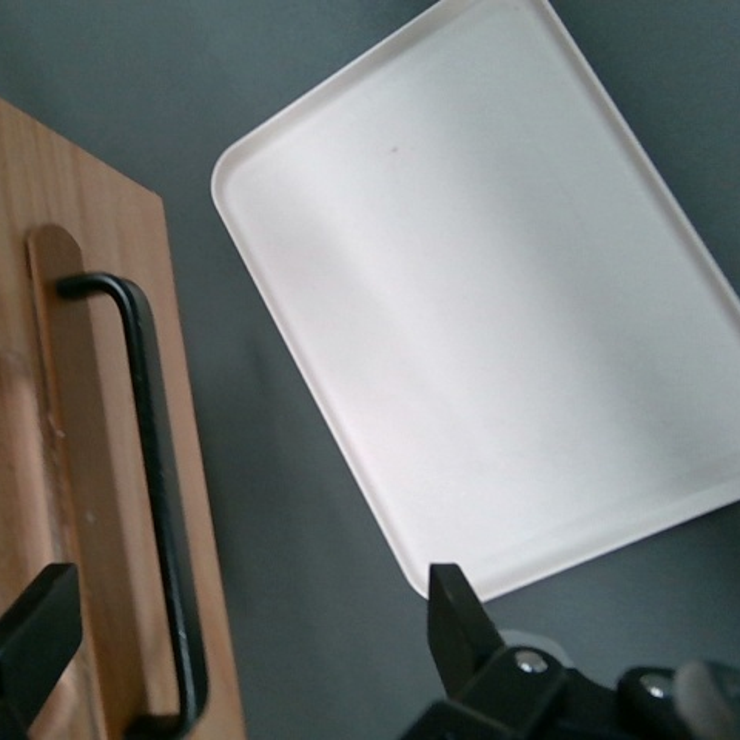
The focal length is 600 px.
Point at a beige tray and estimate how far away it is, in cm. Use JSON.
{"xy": [494, 309], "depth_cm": 41.7}
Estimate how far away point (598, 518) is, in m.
0.40
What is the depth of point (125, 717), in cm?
20.3
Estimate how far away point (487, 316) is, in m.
0.42
